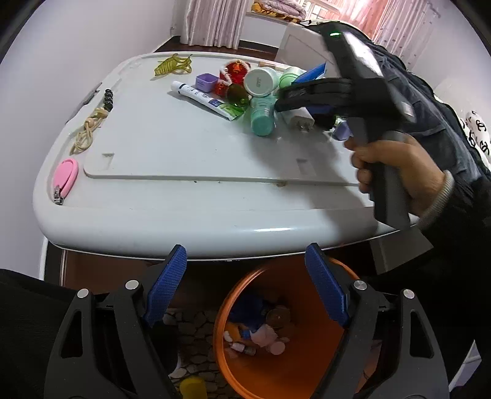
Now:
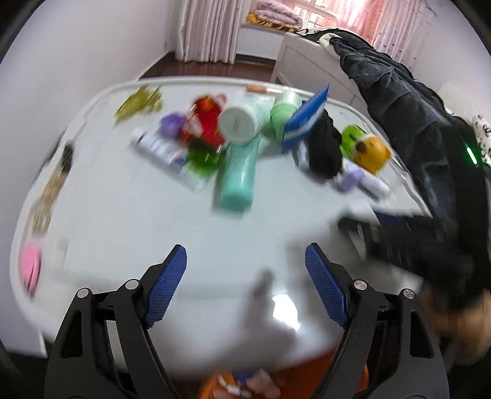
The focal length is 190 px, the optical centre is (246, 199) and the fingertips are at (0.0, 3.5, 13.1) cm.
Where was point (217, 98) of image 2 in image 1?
[245, 64]
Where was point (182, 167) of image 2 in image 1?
[218, 105]
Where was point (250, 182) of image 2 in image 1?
[272, 119]
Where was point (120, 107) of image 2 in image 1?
[158, 66]
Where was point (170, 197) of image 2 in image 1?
[209, 124]
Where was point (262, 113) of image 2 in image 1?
[276, 77]
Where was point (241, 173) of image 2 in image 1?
[265, 112]
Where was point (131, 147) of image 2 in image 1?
[172, 92]
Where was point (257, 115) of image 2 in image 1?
[273, 77]
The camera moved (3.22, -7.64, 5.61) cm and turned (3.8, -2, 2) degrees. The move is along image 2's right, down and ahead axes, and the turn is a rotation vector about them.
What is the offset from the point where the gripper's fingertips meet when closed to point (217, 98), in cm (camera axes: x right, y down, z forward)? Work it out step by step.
Same point in image 1: (245, 64)
Lens distortion: large, but it mostly cancels out here
Without the rotation = (245, 64) rotated by (-3.8, 2, -2) degrees = (247, 82)
Disparity in x = 247 − 217 = 30 px
Pixels from centre = 247 − 246 = 1 px
Depth = (focal length × move right − pixels from centre × move ahead) ÷ disparity = (190 × 3.22 − 1 × 5.61) ÷ 30 = (611.8 − 5.61) ÷ 30 = 606.19 ÷ 30 = 20.2 cm
Right of the camera ≈ -3.5 cm
Down from the camera ≈ -12.1 cm
Offset = (right, down, depth) − fingertips = (-3.5, -12.1, 20.2) − (0.0, 3.5, 13.1) = (-3.5, -15.6, 7.1) cm
Between the fingers? no
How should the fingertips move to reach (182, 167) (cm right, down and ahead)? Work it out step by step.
Same point in image 1: (218, 105)
Lens distortion: too large to triangulate
Estimated depth ≈ 18.5 cm
Right of the camera ≈ -6.6 cm
Down from the camera ≈ -3.3 cm
Offset = (right, down, depth) − fingertips = (-6.6, -3.3, 18.5) − (0.0, 3.5, 13.1) = (-6.6, -6.8, 5.4) cm
Between the fingers? no
